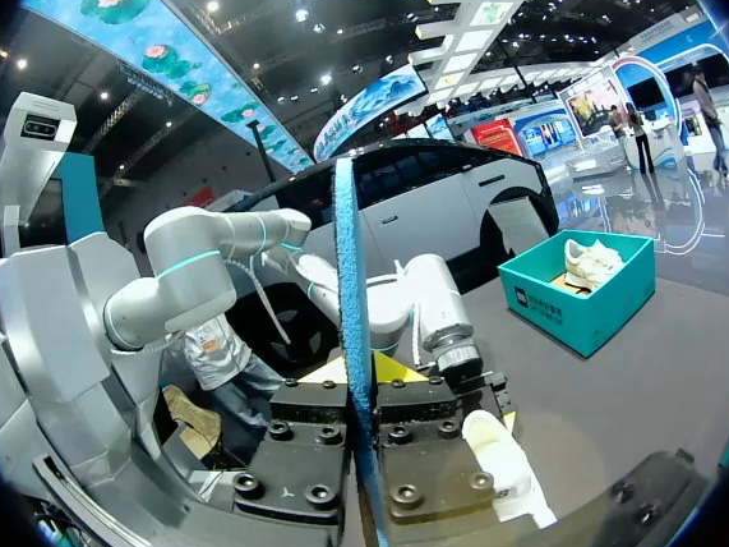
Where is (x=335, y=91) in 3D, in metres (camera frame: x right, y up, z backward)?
(-0.702, 4.312, -5.369)

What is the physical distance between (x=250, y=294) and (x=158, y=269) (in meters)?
2.609

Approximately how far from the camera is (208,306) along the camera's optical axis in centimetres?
36.6

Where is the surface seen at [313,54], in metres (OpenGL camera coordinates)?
(-1.071, 4.532, -4.202)

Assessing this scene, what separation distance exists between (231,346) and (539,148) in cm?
740.6

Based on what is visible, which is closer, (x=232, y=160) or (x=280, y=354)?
(x=280, y=354)

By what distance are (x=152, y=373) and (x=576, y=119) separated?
847.3 centimetres

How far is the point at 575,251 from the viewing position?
601 mm

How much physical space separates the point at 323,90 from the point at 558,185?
583.0 cm

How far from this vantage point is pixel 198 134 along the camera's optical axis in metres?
4.937

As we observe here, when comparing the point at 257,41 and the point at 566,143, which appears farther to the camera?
the point at 566,143

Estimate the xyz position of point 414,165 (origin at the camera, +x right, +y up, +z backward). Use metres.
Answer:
(0.515, 1.106, -2.599)

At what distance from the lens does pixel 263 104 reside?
490.7 cm

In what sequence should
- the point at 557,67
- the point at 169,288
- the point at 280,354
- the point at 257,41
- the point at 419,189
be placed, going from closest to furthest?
the point at 169,288 < the point at 419,189 < the point at 280,354 < the point at 257,41 < the point at 557,67

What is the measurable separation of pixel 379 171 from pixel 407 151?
37.2cm

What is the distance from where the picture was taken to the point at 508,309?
0.739m

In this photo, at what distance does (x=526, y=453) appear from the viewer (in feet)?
0.969

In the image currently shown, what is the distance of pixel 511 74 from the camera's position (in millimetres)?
5398

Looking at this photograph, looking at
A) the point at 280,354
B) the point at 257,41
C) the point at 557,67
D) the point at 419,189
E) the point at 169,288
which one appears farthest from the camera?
the point at 557,67

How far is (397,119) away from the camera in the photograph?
19.274ft

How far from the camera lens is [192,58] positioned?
2.979 metres

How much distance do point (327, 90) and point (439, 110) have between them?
2948mm

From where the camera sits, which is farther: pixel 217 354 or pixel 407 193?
pixel 407 193
